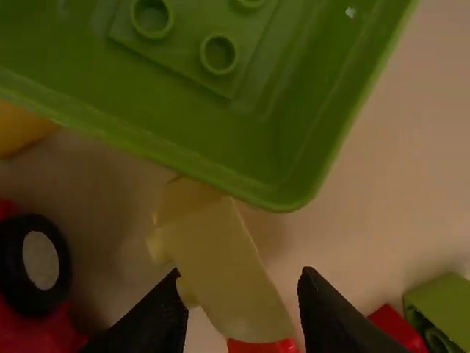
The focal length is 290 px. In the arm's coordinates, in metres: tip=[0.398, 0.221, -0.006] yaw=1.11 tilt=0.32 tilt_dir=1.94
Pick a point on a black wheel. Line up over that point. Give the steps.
Black wheel: at (40, 262)
Going straight down, the gripper lands at: (242, 283)
Gap right in the image ≈ -0.058 m
Gap up in the image ≈ 0.015 m
Image right, in the arm's axes = (cos(yaw), sin(yaw)) = (cos(1.11), sin(1.11)) = (0.445, 0.896)
Image up, in the arm's axes = (-sin(yaw), cos(yaw)) = (-0.896, 0.445)
Move = gap right · image right + gap up · image up = -0.058 · (0.445, 0.896) + 0.015 · (-0.896, 0.445) = (-0.039, -0.045) m
New position = tip + move = (0.398, 0.221) + (-0.039, -0.045) = (0.359, 0.176) m
Distance to move = √((-0.039)² + (-0.045)²) = 0.060 m
Lined up already (within 0.02 m)? 0.060 ≥ 0.02, so no
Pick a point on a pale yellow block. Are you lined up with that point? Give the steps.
Pale yellow block: at (219, 265)
Going straight down, the gripper lands at: (242, 283)
Gap right in the image ≈ -0.011 m
Gap up in the image ≈ 0.019 m
Image right, in the arm's axes = (cos(yaw), sin(yaw)) = (cos(1.11), sin(1.11)) = (0.445, 0.896)
Image up, in the arm's axes = (-sin(yaw), cos(yaw)) = (-0.896, 0.445)
Move = gap right · image right + gap up · image up = -0.011 · (0.445, 0.896) + 0.019 · (-0.896, 0.445) = (-0.022, -0.001) m
New position = tip + move = (0.398, 0.221) + (-0.022, -0.001) = (0.376, 0.220) m
Distance to move = √((-0.022)² + (-0.001)²) = 0.022 m
Lined up (within 0.02 m)? 0.022 ≥ 0.02, so no
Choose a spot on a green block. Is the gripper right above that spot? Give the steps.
Green block: at (445, 305)
Going straight down, the gripper lands at: (242, 283)
Gap right in the image ≈ 0.090 m
Gap up in the image ≈ -0.026 m
Image right, in the arm's axes = (cos(yaw), sin(yaw)) = (cos(1.11), sin(1.11)) = (0.445, 0.896)
Image up, in the arm's axes = (-sin(yaw), cos(yaw)) = (-0.896, 0.445)
Move = gap right · image right + gap up · image up = 0.090 · (0.445, 0.896) + (-0.026) · (-0.896, 0.445) = (0.063, 0.069) m
New position = tip + move = (0.398, 0.221) + (0.063, 0.069) = (0.461, 0.290) m
Distance to move = √(0.063² + 0.069²) = 0.093 m
Lined up (within 0.02 m)? 0.093 ≥ 0.02, so no
